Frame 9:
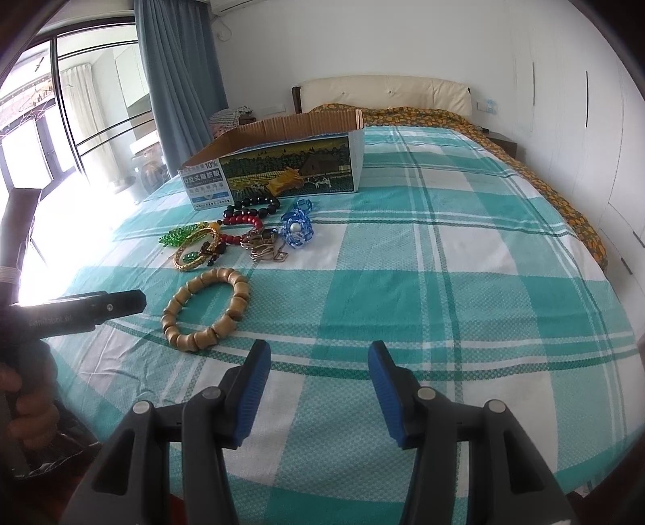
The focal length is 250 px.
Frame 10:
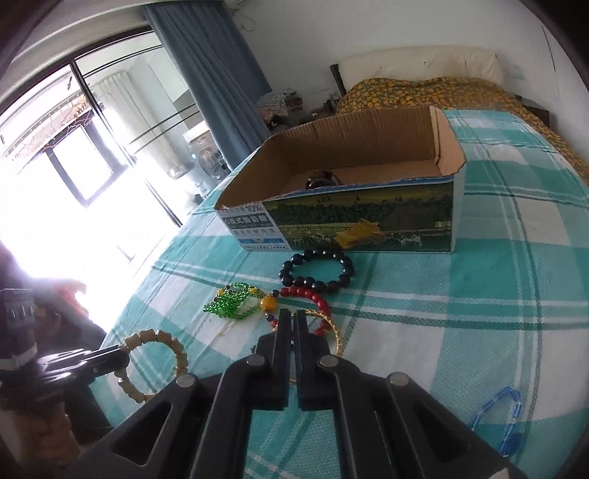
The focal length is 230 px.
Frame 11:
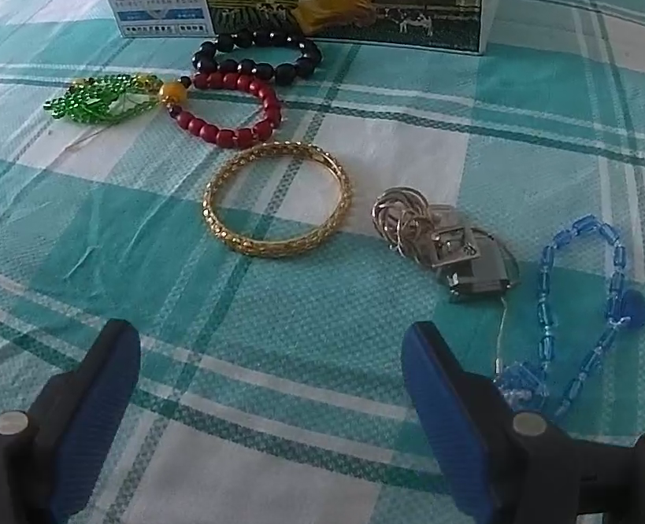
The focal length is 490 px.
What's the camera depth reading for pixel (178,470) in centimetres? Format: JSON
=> {"value_cm": 15.4}
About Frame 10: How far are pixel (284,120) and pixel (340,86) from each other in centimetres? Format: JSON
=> {"value_cm": 69.3}
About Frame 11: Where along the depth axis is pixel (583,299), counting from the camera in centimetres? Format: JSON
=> {"value_cm": 18.0}
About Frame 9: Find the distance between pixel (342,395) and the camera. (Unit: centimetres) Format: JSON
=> {"value_cm": 13.6}
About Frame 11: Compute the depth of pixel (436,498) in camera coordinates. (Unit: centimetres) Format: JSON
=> {"value_cm": 14.5}
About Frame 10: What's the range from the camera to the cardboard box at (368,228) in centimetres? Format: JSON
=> {"value_cm": 20.4}
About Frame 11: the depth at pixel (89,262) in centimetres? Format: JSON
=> {"value_cm": 20.6}
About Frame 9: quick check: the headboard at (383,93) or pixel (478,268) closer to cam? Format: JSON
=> {"value": "pixel (478,268)"}
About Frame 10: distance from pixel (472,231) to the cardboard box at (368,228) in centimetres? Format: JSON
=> {"value_cm": 12.1}
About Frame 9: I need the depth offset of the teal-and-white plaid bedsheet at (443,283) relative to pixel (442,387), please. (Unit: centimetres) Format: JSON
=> {"value_cm": 5.8}
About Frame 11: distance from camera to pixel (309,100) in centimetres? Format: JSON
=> {"value_cm": 26.2}
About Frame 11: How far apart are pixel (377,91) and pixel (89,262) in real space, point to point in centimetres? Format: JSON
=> {"value_cm": 18.1}
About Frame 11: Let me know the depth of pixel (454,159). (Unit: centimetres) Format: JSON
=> {"value_cm": 22.9}
